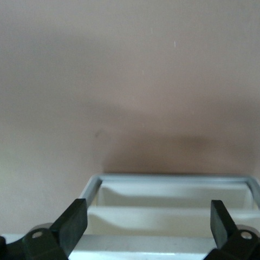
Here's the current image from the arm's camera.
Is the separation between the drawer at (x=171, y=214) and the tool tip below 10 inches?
yes
